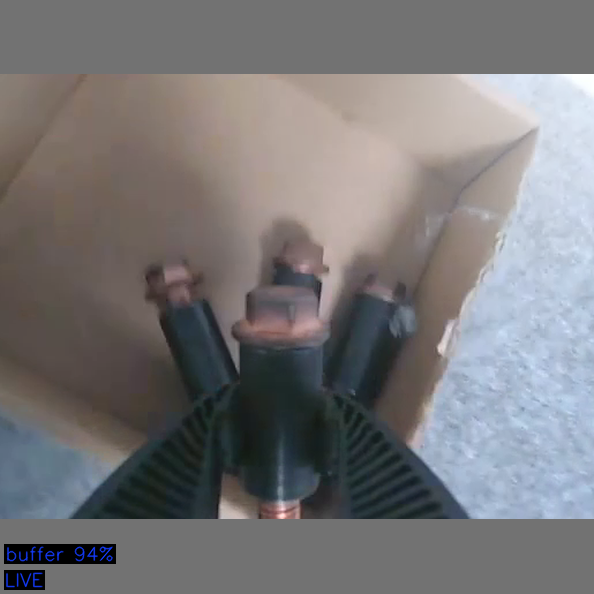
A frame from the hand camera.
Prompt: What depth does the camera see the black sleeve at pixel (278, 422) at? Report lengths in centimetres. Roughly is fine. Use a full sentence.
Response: From the viewpoint of this photo, the black sleeve at pixel (278, 422) is 11 centimeters away.

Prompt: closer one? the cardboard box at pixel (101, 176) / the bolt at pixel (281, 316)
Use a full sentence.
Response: Weighing the cardboard box at pixel (101, 176) against the bolt at pixel (281, 316) for camera distance, the nearer is the bolt.

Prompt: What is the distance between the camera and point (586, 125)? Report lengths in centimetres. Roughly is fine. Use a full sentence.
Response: In camera coordinates, point (586, 125) has a depth of 24 centimeters.

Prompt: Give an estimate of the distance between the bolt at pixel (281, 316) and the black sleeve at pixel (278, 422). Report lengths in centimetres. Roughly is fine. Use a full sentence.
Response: The real-world distance between the bolt at pixel (281, 316) and the black sleeve at pixel (278, 422) is approximately 2 centimeters.

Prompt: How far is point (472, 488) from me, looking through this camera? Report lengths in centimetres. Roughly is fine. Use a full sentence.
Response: Point (472, 488) appears at a camera distance of 20 centimeters.

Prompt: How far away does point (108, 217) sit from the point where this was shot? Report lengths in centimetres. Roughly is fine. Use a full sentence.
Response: The estimated depth of point (108, 217) from the camera is 19 centimeters.

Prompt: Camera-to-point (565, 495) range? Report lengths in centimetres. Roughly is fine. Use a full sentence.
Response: The depth of point (565, 495) is 20 centimeters.

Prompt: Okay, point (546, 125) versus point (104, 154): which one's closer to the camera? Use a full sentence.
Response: In this photo, of point (546, 125) and point (104, 154), the one closer to the camera is point (104, 154).

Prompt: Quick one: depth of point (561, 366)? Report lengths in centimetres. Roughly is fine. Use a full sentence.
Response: The z-distance from the camera to point (561, 366) is 21 centimeters.

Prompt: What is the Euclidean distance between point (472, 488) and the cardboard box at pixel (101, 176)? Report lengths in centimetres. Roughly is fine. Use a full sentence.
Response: Taking depth into account, point (472, 488) and the cardboard box at pixel (101, 176) are 18 centimeters apart.

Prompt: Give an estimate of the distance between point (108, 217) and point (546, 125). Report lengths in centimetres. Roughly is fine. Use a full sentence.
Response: The vector from point (108, 217) to point (546, 125) has a length of 19 centimeters.

